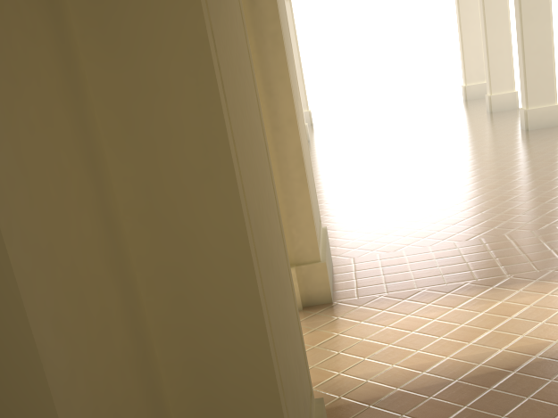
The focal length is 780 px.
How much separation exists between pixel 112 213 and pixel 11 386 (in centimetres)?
93

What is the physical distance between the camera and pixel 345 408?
17.6 feet

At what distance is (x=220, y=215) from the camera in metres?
2.97

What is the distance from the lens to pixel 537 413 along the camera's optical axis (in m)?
4.81

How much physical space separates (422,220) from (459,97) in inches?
606

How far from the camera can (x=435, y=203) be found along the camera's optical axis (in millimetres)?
11107

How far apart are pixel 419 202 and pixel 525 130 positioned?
5902 millimetres

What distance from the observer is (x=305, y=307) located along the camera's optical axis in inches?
303

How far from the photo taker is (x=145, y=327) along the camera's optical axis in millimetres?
3030

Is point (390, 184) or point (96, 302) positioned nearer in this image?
point (96, 302)

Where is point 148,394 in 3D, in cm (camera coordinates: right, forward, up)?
(-49, 290, -69)

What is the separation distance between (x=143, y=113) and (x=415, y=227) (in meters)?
7.43

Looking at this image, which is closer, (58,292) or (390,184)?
(58,292)

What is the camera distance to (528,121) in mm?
16076

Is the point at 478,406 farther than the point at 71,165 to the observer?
Yes

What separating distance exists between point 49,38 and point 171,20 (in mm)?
438

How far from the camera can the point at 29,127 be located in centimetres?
229

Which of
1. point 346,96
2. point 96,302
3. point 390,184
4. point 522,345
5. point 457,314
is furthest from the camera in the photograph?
point 346,96

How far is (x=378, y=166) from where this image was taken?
14967mm

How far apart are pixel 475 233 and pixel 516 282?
1.96 m

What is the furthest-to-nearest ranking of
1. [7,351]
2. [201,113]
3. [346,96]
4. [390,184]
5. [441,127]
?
[346,96], [441,127], [390,184], [201,113], [7,351]

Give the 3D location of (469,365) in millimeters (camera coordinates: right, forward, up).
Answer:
(1423, 5682, -1169)

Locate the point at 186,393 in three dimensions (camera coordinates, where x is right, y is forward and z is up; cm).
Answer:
(-38, 314, -75)
